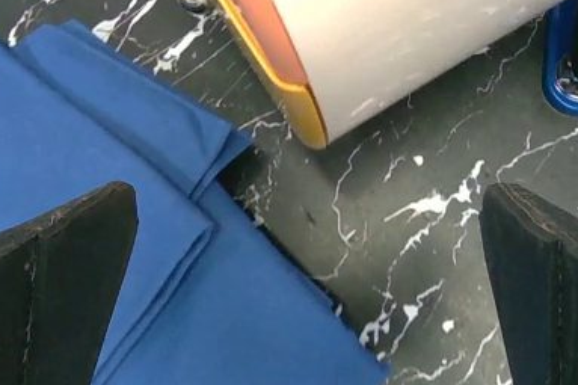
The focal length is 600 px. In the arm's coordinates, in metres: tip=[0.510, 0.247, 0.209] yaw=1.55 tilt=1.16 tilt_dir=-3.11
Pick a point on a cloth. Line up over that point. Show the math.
Cloth: pixel (228, 369)
Going straight down, the gripper lands at: (348, 250)
Error right in the image ≈ -0.047 m
Error up in the image ≈ -0.054 m
Image right, in the arm's axes = (cos(yaw), sin(yaw)) = (cos(1.55), sin(1.55)) = (0.021, 1.000)
Image up, in the arm's axes = (-sin(yaw), cos(yaw)) = (-1.000, 0.021)
Move = error right × image right + error up × image up = -0.047 × (0.021, 1.000) + (-0.054) × (-1.000, 0.021) = (0.053, -0.048) m
Target = tip + move = (0.510, 0.247) + (0.053, -0.048) = (0.563, 0.199) m
Distance to move = √(0.053² + (-0.048)²) = 0.072 m
Lined up before moving (within 0.02 m)? 0.072 ≥ 0.02, so no
